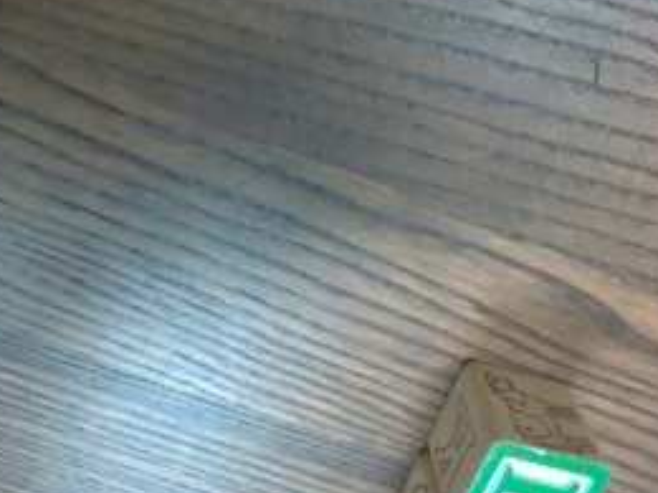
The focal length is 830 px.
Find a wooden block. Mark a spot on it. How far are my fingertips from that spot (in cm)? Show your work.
Where the fingertips would meet: at (240, 467), depth ~ 9.5 cm
Wooden block: at (517, 486), depth ~ 18.8 cm
Ahead = object depth - fingertip depth = 18.8 - 9.5 = 9.3 cm
Right of the fingertips ~ 6.3 cm
Down from the fingertips ~ 3.8 cm
Distance = sqrt(ahead**2 + right**2 + down**2) = sqrt(9.3**2 + 6.3**2 + 3.8**2) = 11.9 cm
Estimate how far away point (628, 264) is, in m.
0.20
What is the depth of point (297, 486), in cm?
22.9
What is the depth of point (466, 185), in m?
0.19
